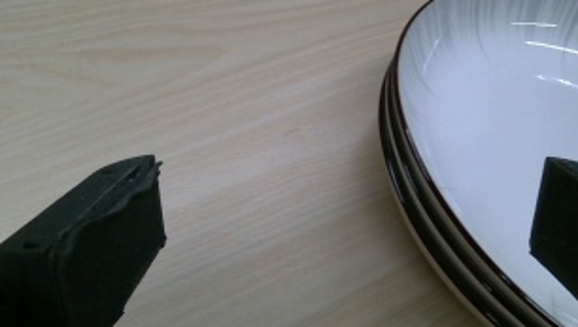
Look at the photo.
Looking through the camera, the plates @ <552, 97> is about 7.7 in away.
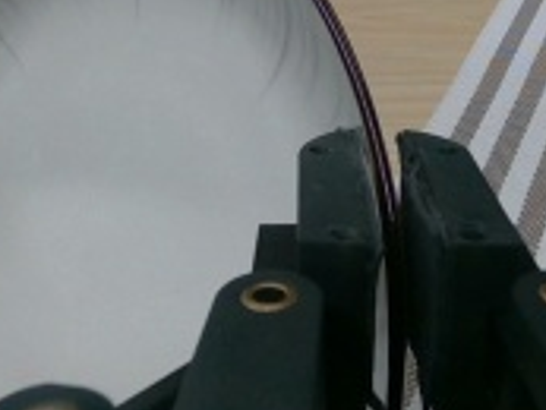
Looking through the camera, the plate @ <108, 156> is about 6.9 in away.
